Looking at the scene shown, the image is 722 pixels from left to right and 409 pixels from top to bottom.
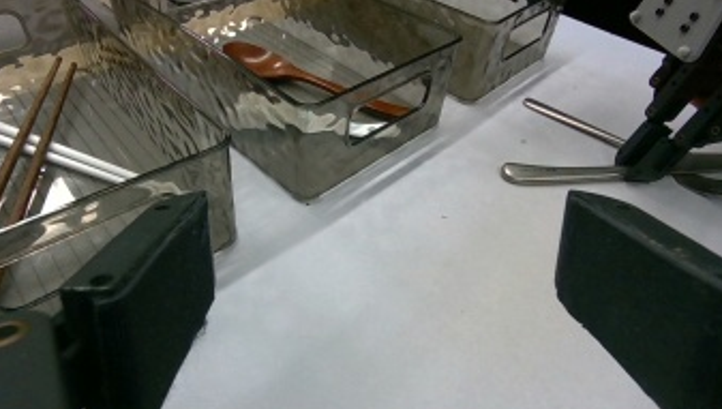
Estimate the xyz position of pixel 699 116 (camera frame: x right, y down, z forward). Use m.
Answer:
(0.222, -0.058, 0.306)

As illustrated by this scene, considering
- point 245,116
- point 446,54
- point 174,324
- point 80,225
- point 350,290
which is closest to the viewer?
point 174,324

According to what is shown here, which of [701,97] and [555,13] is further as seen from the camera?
[555,13]

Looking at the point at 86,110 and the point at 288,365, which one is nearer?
the point at 288,365

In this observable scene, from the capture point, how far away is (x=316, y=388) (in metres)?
0.22

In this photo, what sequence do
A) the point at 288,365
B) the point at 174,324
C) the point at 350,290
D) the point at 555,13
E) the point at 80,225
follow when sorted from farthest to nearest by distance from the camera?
the point at 555,13, the point at 350,290, the point at 288,365, the point at 80,225, the point at 174,324

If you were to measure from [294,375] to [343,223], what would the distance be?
0.338ft

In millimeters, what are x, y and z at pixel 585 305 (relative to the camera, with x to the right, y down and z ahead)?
(41, 18, 87)

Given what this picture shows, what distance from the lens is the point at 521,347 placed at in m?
0.25

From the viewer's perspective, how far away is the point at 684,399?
6.8 cm

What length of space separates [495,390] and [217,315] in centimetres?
14.5

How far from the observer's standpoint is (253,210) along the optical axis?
0.977ft

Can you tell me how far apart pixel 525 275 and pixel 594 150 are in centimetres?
15.7

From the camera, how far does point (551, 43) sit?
51.1 centimetres

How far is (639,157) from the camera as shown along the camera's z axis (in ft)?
1.16

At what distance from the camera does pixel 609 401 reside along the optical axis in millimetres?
232

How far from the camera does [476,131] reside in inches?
15.07

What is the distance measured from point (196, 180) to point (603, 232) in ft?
0.62

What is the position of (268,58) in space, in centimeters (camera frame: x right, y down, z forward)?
(-8.0, -12.7, 39.7)

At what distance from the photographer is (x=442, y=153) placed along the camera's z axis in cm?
35.9

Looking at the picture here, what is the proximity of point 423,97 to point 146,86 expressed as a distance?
0.21 metres

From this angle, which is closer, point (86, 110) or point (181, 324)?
point (181, 324)

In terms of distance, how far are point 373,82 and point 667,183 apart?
247mm
